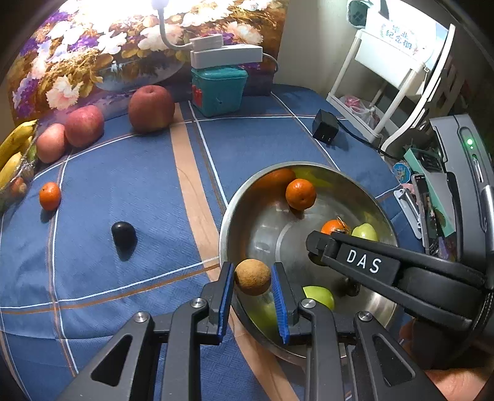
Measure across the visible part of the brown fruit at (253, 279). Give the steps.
Physical span ~ 2.6 cm
Endpoints: (253, 258), (253, 296)
Span in the image = 296 - 258 = 38 px
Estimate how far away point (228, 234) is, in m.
0.163
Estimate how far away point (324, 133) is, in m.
0.300
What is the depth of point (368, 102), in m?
0.583
